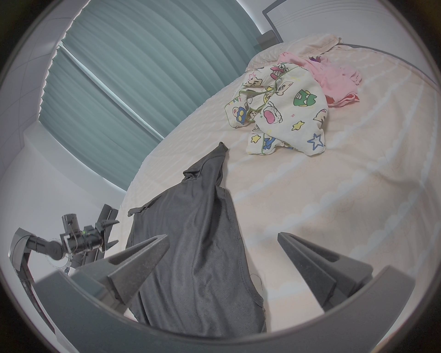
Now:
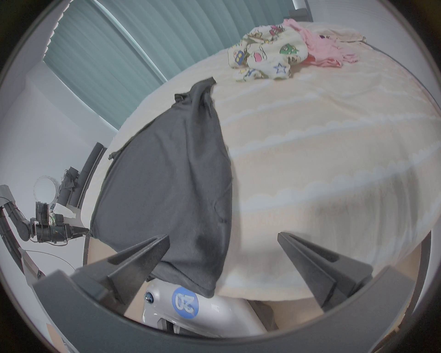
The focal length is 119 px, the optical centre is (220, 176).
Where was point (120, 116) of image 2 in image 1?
[123, 176]
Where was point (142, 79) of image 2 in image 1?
[139, 139]
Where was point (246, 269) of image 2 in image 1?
out of view
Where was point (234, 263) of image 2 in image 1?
out of view
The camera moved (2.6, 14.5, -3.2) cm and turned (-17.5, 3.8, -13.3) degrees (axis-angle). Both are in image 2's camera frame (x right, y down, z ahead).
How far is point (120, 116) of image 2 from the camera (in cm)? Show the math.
Same point in image 1: (123, 176)
Lens distortion: too large to triangulate
Estimated depth ≈ 165.0 cm
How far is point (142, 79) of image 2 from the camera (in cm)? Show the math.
Same point in image 1: (139, 139)
Lens distortion: too large to triangulate
Estimated depth ≈ 116.6 cm
